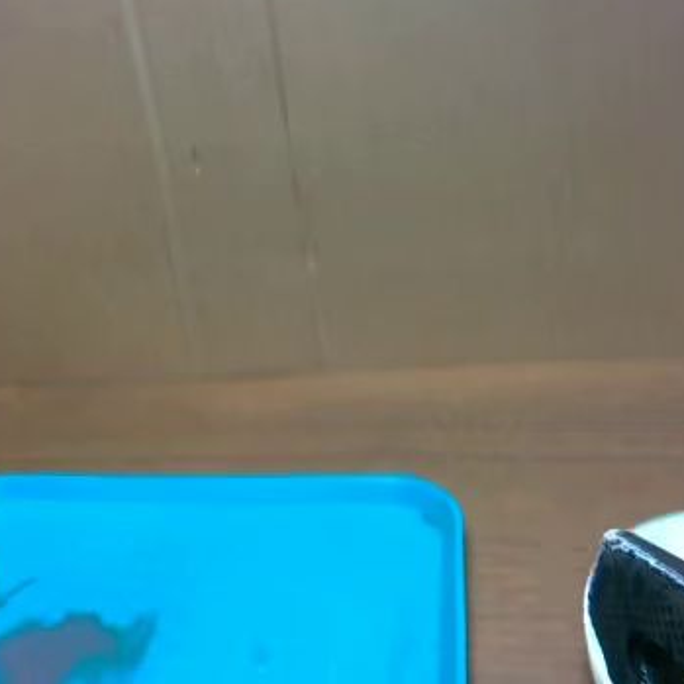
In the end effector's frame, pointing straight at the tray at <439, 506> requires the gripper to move down.
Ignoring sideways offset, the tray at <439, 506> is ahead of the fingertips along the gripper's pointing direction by 25.6 centimeters.
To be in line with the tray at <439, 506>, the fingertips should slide 9.9 centimeters to the right.
